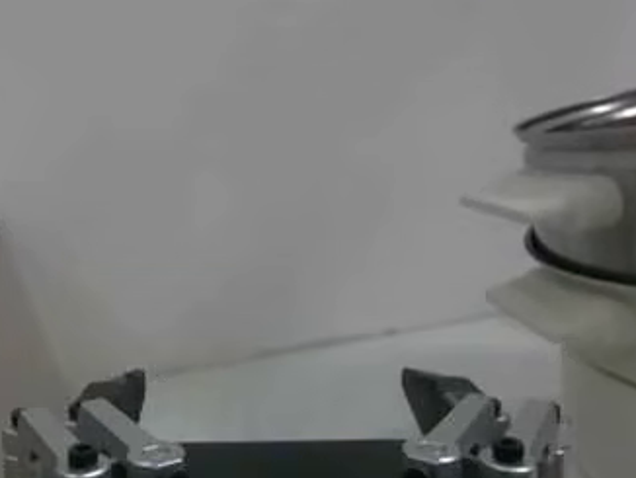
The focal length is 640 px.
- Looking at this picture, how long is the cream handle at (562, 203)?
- approx. 7.8 cm
